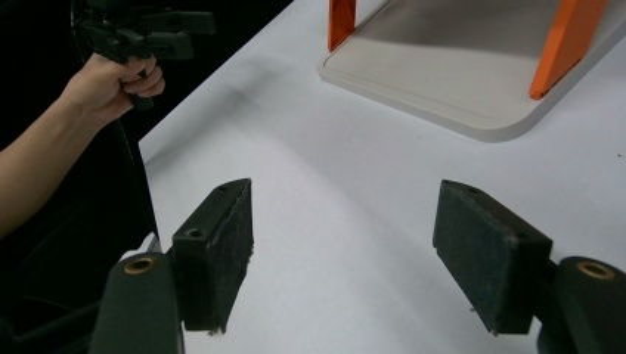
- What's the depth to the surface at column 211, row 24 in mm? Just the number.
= 402
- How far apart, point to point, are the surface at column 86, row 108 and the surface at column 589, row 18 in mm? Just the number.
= 467
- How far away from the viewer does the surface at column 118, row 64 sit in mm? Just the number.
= 346
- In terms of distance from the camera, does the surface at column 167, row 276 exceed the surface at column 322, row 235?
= no
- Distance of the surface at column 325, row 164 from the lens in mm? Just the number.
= 267
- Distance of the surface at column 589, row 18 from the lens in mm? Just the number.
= 167
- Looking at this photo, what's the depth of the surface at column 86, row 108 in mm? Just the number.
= 381
